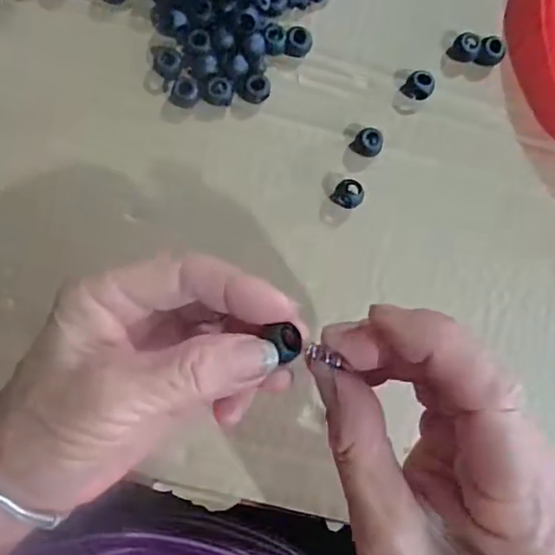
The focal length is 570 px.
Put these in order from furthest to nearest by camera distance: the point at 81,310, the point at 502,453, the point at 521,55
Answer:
the point at 521,55 → the point at 81,310 → the point at 502,453

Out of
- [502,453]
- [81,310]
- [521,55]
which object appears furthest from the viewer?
[521,55]

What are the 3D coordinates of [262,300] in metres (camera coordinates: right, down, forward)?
(-0.005, 0.008, 0.194)

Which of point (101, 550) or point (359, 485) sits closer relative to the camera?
point (359, 485)

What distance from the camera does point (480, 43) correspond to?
12.54 inches

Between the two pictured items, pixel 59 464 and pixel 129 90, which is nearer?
pixel 59 464

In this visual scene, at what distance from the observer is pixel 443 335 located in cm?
16.3

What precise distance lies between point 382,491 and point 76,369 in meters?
0.108

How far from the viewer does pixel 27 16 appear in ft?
1.014

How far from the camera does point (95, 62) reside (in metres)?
0.313

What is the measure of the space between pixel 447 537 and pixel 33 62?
0.301m

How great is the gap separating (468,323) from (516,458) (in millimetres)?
170

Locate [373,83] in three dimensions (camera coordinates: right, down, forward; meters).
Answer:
(0.055, -0.110, 0.323)

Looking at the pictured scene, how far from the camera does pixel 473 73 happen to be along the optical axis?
1.071 feet

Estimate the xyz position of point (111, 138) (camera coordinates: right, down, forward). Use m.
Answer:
(-0.091, -0.076, 0.309)

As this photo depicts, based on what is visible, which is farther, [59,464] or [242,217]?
[242,217]

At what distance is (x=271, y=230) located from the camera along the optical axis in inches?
12.47

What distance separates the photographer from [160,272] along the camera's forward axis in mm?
202

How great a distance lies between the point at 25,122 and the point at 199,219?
0.107m

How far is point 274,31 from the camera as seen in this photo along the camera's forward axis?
0.308 meters

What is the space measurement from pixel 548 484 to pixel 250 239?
20.0 cm

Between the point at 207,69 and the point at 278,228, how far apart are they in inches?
3.70

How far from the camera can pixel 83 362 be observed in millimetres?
194
